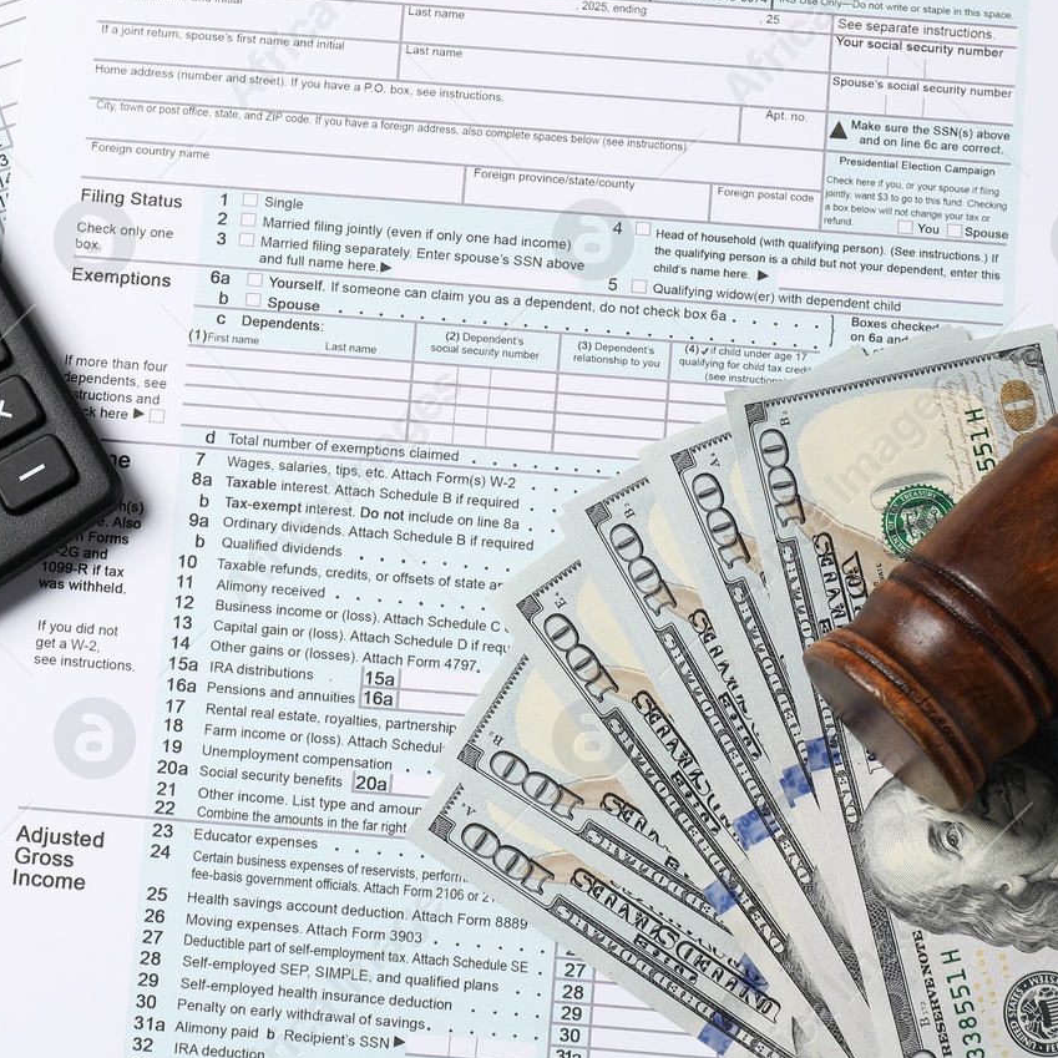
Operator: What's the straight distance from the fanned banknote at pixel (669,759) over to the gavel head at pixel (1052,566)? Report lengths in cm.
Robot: Around 8.4 centimeters
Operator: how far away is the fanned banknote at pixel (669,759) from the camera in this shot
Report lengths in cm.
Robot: Around 36.3 centimeters
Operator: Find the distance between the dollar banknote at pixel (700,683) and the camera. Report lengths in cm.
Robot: Around 36.4 centimeters
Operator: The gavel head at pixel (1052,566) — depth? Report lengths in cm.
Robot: Around 32.1 centimeters
